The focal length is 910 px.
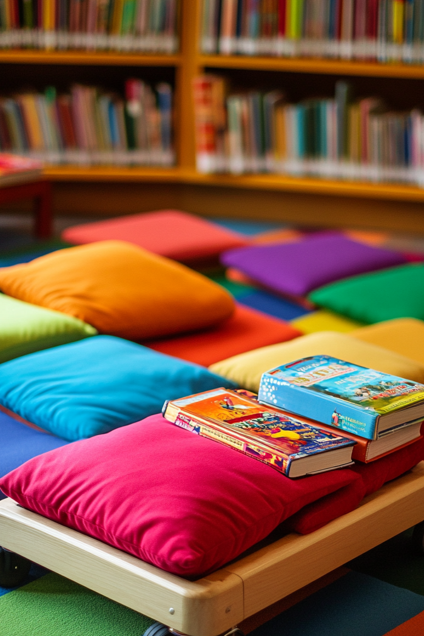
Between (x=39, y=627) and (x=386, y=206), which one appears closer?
(x=39, y=627)

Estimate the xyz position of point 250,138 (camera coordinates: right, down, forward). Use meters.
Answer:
(0.19, -0.89, 4.49)

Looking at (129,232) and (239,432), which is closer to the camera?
(239,432)

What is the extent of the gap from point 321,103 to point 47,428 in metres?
2.82

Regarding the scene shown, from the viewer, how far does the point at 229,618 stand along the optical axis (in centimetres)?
143

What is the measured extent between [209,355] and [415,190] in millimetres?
2188

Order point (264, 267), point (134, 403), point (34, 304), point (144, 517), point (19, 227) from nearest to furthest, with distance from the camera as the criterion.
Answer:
point (144, 517)
point (134, 403)
point (34, 304)
point (264, 267)
point (19, 227)

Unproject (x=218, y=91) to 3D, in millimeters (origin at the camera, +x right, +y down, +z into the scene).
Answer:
(32, -1100, 4425)

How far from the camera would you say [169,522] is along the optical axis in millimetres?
1447

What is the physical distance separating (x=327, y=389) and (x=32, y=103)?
309cm

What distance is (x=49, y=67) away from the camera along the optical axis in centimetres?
477

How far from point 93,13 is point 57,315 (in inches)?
94.1

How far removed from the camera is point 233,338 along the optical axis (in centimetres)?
266

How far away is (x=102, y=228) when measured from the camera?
12.2 ft

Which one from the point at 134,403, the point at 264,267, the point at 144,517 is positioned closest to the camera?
the point at 144,517

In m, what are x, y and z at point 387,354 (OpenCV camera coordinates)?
(0.45, 0.09, 2.32)

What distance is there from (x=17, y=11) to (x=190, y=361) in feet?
8.60

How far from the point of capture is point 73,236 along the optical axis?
12.1 ft

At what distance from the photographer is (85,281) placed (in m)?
2.64

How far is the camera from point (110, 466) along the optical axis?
1.58 m

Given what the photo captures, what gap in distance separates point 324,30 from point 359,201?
34.0 inches

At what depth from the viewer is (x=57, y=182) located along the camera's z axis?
15.6 ft
